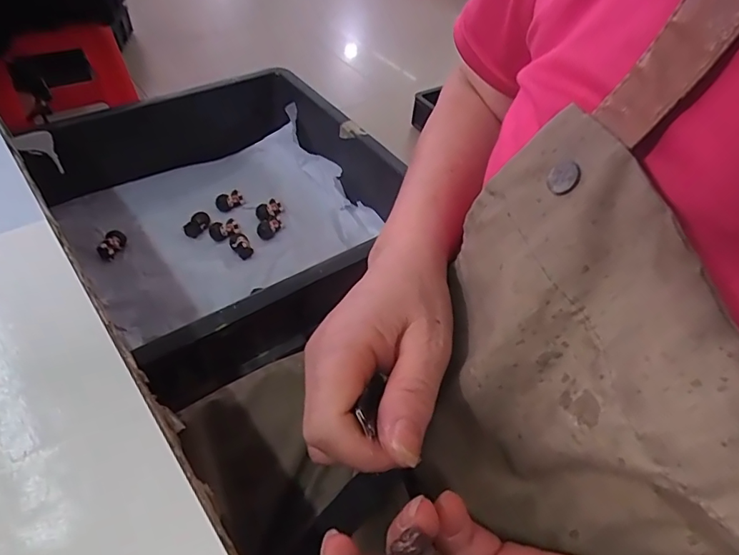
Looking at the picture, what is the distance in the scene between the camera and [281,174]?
28.81 inches

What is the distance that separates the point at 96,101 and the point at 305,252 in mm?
1187

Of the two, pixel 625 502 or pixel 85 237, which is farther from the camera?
pixel 85 237

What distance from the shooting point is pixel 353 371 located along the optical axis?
19.8 centimetres

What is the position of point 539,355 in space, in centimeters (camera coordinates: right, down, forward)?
(6.9, 3.2, 19.7)

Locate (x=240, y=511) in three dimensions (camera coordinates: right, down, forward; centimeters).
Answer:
(-9.2, 16.7, 34.9)

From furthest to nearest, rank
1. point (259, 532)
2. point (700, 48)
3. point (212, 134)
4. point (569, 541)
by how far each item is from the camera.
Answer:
point (212, 134), point (259, 532), point (569, 541), point (700, 48)

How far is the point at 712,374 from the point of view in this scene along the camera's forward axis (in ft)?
0.46

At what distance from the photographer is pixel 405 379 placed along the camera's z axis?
0.667 ft

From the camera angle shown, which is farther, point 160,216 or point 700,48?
point 160,216

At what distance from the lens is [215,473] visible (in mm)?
363

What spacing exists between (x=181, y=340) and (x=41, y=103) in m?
1.15

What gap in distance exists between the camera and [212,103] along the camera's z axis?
2.298 ft

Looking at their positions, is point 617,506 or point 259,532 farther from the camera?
point 259,532

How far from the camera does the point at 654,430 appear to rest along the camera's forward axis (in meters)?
0.15

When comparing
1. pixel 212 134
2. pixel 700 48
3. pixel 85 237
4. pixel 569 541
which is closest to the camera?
pixel 700 48

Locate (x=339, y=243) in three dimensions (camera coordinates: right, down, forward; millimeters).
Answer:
(-42, -47, 682)

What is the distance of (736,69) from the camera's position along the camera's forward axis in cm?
14.9

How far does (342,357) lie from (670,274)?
12.0cm

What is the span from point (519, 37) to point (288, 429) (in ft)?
1.02

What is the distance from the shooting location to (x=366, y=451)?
0.19 metres

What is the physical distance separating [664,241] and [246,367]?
1.561 feet
